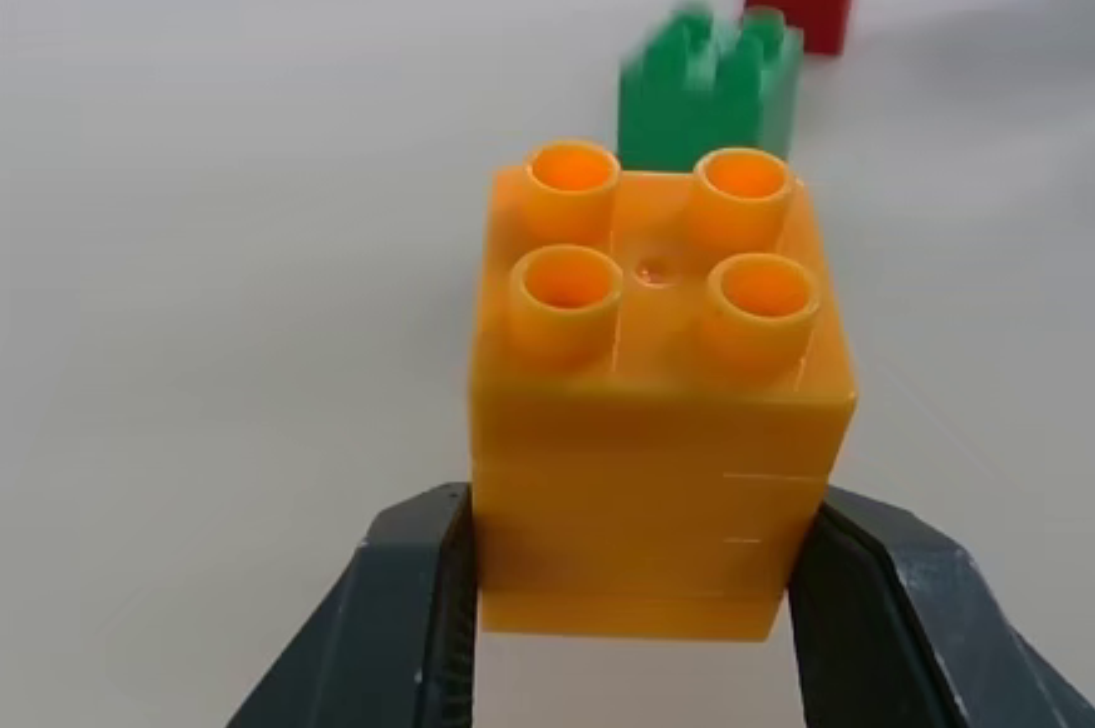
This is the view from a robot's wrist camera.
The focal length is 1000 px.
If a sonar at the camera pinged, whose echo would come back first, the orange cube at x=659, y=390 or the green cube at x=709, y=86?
the orange cube

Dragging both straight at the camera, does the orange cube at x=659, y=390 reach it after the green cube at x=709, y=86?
no

